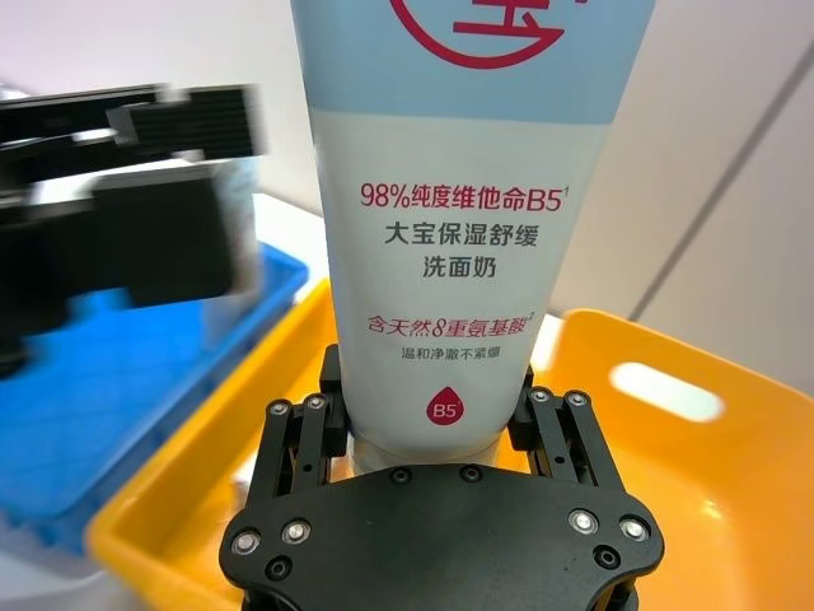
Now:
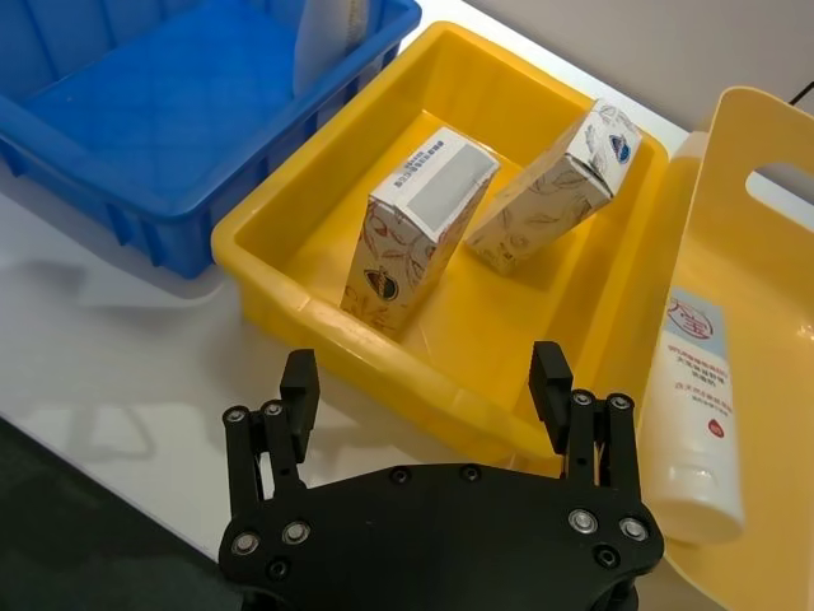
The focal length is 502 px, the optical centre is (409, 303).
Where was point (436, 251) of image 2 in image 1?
hidden
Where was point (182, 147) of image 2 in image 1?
[93, 410]
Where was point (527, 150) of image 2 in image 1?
hidden
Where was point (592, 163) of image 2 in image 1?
hidden
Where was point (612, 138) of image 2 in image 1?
hidden
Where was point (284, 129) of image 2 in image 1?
[177, 401]
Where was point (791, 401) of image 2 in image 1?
[710, 588]
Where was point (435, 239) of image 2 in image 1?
hidden
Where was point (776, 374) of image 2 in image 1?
[689, 559]
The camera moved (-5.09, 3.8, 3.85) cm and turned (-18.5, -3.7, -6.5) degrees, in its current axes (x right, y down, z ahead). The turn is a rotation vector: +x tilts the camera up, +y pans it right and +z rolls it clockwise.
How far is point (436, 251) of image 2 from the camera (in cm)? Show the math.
Match in image 1: hidden, so can't triangulate
Depth by eye ≈ 21.4 cm
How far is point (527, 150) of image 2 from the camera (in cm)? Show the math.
Match in image 1: hidden, so can't triangulate
Depth by eye ≈ 38.2 cm
